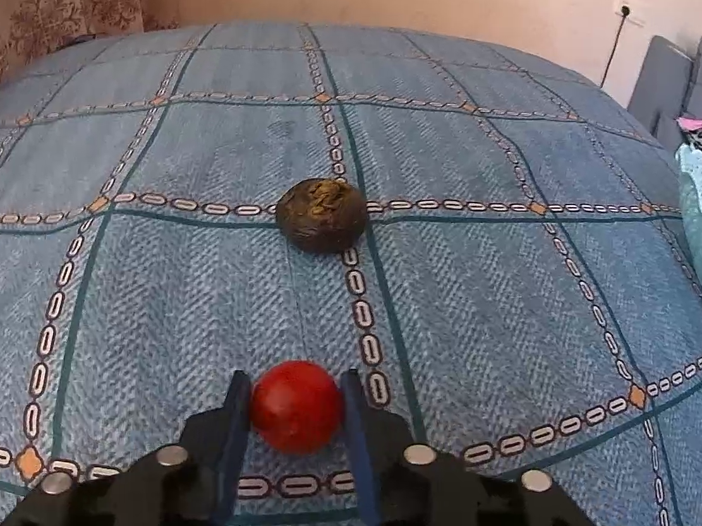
- Which is safer from a crop that removes the bottom part of the photo, the small red tomato at (297, 413) or the dark brown wrinkled fruit at (322, 223)?
- The dark brown wrinkled fruit.
- Suppose the small red tomato at (297, 413) were placed in the dark brown wrinkled fruit at (322, 223)'s spot. Would it appear larger in the camera image than it does now?
- No.
- Of the two sideways gaps around the blue checked cloth at (174, 308), is the gap to the left border the larger one?
- No.
- If this were one lens of a stereo pair, which would show the larger disparity between left and right images: the dark brown wrinkled fruit at (322, 223) or the small red tomato at (297, 413)?
- The small red tomato.
